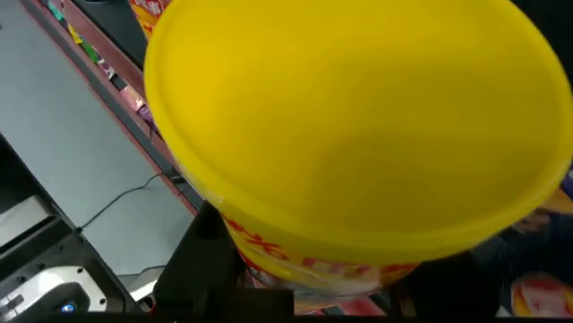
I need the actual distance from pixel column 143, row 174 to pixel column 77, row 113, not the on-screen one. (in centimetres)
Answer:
47 centimetres.
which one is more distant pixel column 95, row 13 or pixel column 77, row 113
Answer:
Pixel column 77, row 113.
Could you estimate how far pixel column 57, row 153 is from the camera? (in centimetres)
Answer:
133 centimetres.
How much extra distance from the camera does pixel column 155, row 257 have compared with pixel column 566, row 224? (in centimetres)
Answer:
99 centimetres.
